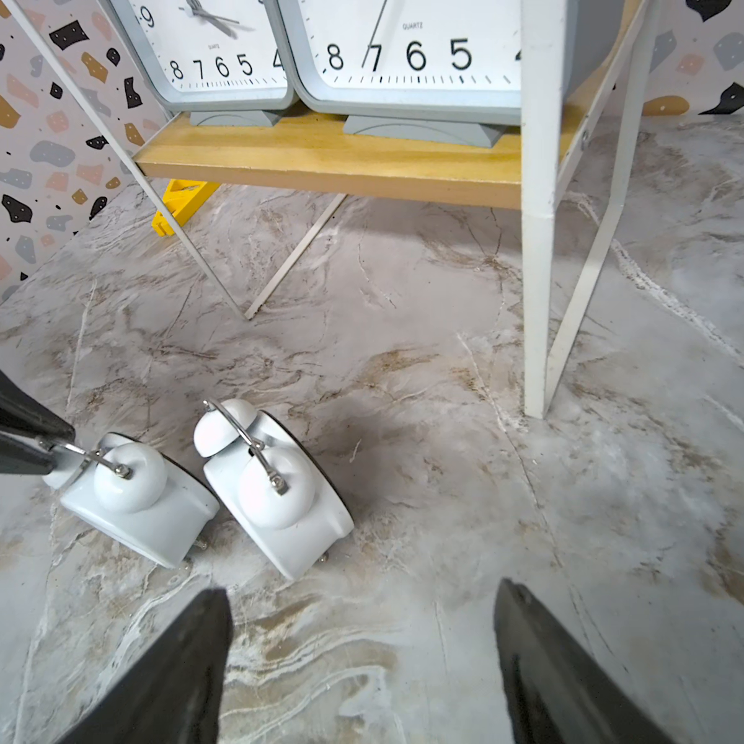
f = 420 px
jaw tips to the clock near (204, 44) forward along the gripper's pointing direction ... 24.9 cm.
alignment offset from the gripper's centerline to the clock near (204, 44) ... Left: 10.1 cm and up: 14.1 cm.
